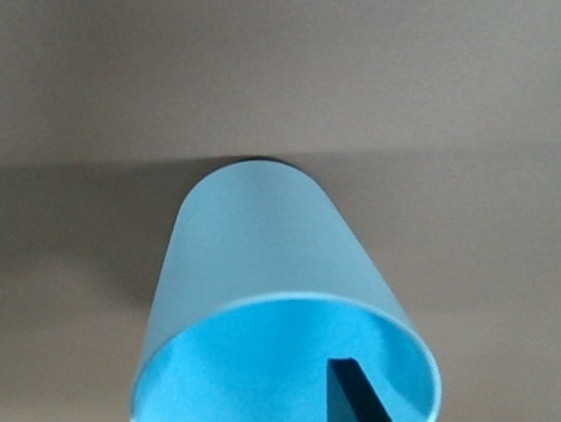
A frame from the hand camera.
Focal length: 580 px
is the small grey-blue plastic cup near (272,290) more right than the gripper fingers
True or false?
true

